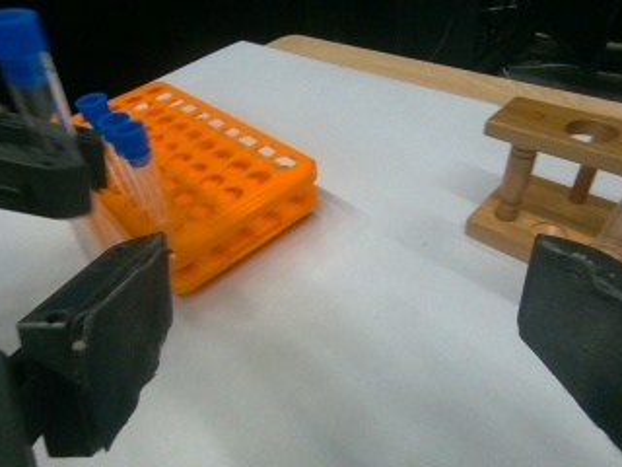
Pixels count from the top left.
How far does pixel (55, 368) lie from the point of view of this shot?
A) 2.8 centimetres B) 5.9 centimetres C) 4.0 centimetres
B) 5.9 centimetres
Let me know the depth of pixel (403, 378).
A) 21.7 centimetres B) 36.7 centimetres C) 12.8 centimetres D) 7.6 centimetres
A) 21.7 centimetres
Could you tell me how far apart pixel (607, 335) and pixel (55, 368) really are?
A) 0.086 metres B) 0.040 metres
A) 0.086 metres
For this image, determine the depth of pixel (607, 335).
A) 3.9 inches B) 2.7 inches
B) 2.7 inches
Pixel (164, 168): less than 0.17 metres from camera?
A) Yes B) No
B) No
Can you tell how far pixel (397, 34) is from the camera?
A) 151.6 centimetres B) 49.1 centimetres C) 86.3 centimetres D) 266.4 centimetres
A) 151.6 centimetres
